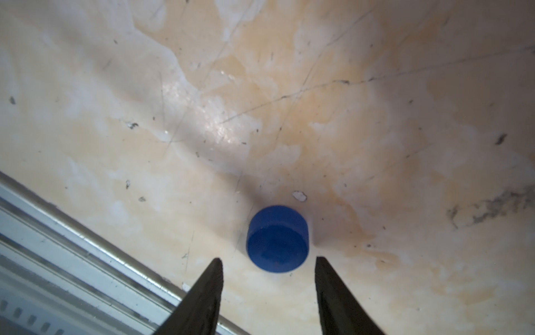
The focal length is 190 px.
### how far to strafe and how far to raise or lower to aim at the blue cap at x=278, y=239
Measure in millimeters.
4 mm to the right, 18 mm up

